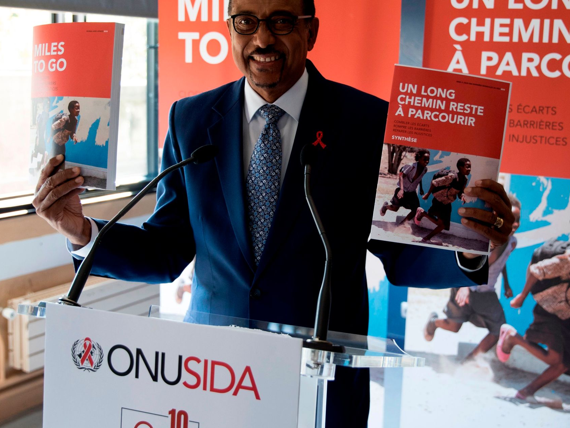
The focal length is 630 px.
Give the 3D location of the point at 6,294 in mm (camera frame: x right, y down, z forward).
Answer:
(-1469, 427, 3444)

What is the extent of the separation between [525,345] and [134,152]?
2828 millimetres

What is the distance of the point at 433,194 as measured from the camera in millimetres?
1193

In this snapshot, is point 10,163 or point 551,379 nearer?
point 551,379

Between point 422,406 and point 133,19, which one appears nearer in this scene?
point 422,406

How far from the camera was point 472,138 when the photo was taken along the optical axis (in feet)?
3.85

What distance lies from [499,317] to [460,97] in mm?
1937

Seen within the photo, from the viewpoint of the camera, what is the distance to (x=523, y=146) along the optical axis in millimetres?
2590

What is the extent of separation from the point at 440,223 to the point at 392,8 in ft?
5.64

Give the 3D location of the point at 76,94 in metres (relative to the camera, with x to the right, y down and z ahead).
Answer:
(-0.43, -0.25, 1.32)

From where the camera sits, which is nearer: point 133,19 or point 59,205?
point 59,205

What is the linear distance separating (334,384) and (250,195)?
1.57 feet

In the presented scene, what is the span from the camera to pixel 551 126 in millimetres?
2535

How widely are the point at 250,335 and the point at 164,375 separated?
142mm

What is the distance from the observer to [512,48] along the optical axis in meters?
2.53

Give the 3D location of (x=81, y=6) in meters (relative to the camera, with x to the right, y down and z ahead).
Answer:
(-1.07, -1.10, 3.40)

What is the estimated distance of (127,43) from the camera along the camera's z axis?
13.8ft

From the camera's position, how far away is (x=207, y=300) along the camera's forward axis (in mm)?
1485

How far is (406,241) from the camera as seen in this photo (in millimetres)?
1207

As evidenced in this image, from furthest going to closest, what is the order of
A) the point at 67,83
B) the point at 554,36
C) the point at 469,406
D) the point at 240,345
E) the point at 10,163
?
1. the point at 10,163
2. the point at 469,406
3. the point at 554,36
4. the point at 67,83
5. the point at 240,345

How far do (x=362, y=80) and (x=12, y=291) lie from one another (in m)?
2.17

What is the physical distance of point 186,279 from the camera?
3288 mm

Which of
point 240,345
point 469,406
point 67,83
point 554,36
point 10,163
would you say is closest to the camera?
point 240,345
